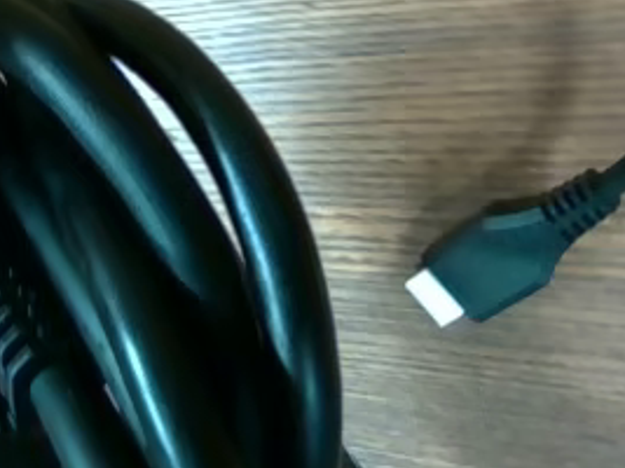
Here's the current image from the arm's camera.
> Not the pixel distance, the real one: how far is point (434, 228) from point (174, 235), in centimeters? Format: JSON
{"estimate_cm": 12.9}
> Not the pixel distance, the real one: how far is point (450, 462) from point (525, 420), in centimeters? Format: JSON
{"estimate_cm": 2.2}
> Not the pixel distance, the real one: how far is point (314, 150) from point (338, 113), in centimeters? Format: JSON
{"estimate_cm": 1.1}
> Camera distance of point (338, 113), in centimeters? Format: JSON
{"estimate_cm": 18.6}
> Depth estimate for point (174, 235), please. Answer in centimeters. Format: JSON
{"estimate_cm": 6.2}
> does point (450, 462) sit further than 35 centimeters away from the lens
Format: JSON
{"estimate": false}
